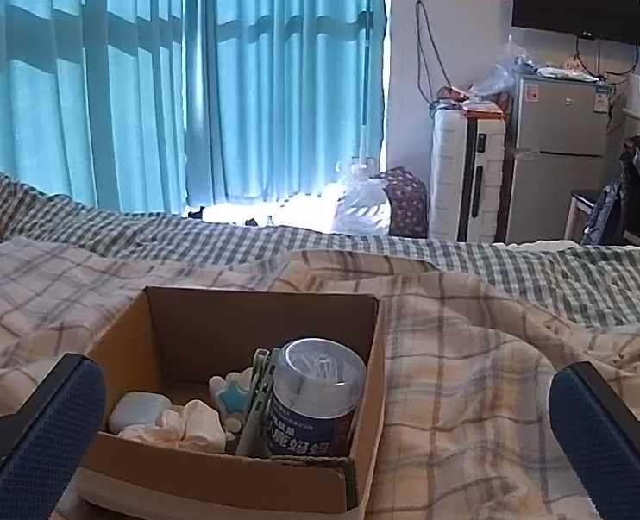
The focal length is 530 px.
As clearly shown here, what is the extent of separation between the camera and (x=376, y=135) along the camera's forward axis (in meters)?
2.484

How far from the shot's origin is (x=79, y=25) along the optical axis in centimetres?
139.6

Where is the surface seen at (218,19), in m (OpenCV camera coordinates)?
(-0.495, -1.146, 2.337)

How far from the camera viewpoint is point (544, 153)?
1.951 meters

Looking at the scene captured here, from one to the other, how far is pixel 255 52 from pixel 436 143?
0.989 m

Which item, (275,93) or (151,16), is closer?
(151,16)

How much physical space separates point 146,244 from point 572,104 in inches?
70.04

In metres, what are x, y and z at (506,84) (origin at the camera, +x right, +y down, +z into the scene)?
(0.768, -0.710, 2.000)

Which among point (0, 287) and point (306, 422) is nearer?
point (306, 422)

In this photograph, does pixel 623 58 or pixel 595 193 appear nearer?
pixel 595 193

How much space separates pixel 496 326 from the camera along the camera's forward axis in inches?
20.54

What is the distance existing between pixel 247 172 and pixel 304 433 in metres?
2.379

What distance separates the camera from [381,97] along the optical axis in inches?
94.82

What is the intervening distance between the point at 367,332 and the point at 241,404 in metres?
0.122

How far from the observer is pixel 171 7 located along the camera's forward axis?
2.033 metres

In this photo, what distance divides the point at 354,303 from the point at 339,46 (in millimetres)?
2188

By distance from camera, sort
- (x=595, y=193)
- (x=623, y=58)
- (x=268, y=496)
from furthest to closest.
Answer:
(x=623, y=58)
(x=595, y=193)
(x=268, y=496)

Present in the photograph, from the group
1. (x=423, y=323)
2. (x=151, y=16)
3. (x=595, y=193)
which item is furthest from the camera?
(x=151, y=16)

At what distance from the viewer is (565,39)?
2.066 m

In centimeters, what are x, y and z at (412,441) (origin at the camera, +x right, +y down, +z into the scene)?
(7.5, 15.2, 41.8)

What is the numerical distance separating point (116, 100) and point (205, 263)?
1.304 meters

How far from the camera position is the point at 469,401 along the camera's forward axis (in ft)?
1.463

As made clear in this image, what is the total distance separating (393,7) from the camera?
2.173 meters
